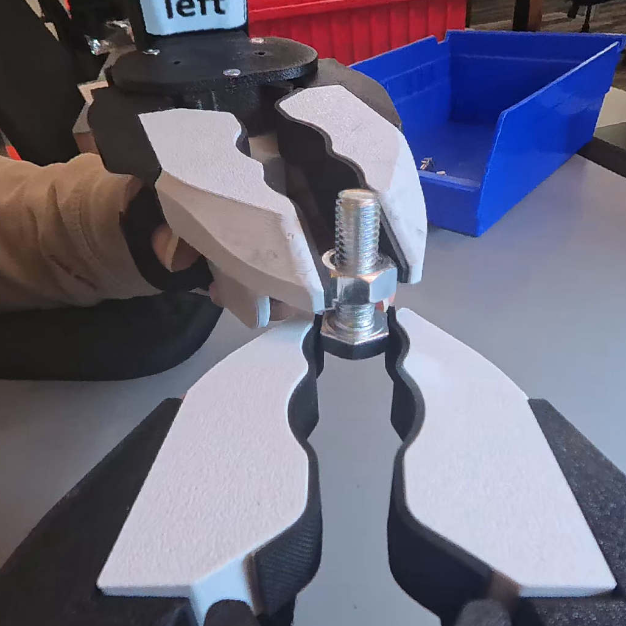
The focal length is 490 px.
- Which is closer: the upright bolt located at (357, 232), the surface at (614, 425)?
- The upright bolt located at (357, 232).
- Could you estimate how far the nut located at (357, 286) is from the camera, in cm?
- 10.8 centimetres.
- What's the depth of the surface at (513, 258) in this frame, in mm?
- 380 millimetres.
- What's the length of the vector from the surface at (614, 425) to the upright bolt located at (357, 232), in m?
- 0.216 metres.
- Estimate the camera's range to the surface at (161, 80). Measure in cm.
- 16.9 centimetres.
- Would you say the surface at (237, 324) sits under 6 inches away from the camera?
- No.
